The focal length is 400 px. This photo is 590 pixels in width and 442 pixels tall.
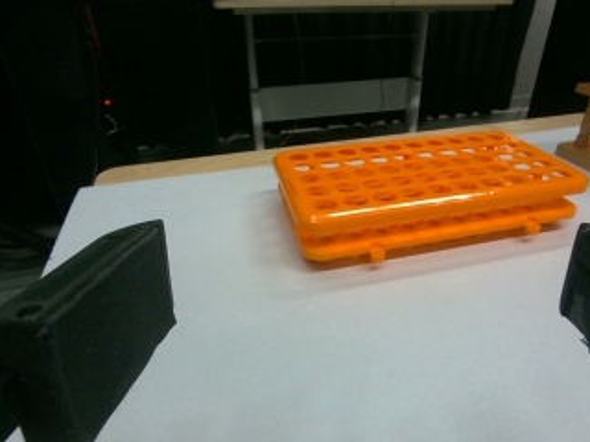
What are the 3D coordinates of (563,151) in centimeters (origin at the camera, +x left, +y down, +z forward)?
(-32.1, -8.3, 45.1)

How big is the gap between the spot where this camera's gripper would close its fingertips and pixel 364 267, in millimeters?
191

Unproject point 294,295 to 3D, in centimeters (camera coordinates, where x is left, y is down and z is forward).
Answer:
(0.0, 5.1, 27.6)

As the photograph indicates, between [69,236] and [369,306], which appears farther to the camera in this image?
[69,236]

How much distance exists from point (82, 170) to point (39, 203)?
0.528 ft

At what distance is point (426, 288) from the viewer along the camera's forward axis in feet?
0.901

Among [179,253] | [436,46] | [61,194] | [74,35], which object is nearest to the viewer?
[179,253]

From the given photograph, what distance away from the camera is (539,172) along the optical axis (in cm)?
31.5

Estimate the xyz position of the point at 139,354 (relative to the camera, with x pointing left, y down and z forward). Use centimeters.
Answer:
(3.0, 2.6, 8.0)

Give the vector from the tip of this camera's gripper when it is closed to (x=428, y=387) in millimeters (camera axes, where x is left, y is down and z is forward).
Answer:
(-53, 82, 96)

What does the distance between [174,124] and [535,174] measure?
173.5 cm

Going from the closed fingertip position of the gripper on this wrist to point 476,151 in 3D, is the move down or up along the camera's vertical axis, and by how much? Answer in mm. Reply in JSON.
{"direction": "up", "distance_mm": 73}

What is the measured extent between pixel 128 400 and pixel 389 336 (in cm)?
14.8

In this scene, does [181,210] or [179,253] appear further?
[181,210]

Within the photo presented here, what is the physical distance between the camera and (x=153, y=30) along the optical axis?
5.385 ft

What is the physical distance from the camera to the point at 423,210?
28.5 cm

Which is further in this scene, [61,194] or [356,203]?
[61,194]

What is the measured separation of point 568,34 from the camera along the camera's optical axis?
124.4cm

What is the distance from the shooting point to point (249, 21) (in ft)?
5.096

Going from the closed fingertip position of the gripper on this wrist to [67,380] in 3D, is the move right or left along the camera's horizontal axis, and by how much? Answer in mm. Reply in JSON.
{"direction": "left", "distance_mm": 53}

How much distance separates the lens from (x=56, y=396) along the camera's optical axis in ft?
0.202

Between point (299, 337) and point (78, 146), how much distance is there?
132.8cm

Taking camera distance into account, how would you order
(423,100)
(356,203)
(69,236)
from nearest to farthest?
(356,203)
(69,236)
(423,100)

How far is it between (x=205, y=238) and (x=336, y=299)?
5.17 inches

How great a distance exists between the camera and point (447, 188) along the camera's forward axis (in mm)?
300

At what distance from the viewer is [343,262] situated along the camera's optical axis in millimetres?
305

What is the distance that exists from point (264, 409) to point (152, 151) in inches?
78.10
